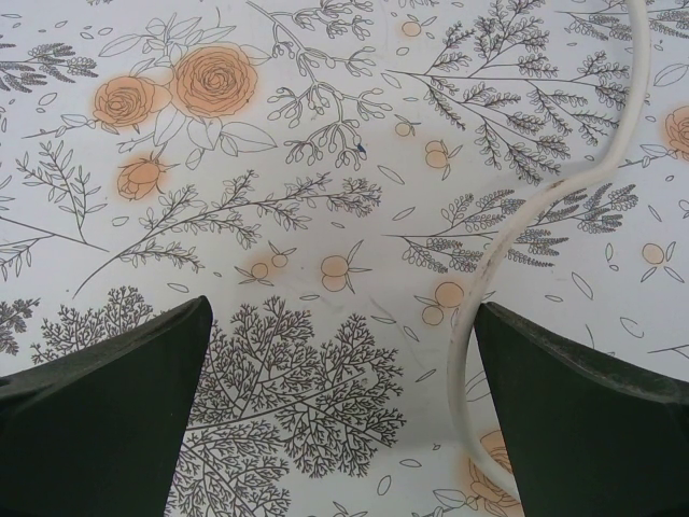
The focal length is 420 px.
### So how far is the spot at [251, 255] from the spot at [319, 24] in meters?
0.119 meters

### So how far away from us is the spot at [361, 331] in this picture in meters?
0.167 meters

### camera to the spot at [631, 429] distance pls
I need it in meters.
0.068 meters

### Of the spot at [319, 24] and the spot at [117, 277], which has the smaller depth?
the spot at [117, 277]

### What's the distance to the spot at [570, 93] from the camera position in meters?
0.197 meters

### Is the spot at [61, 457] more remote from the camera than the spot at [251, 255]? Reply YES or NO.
NO

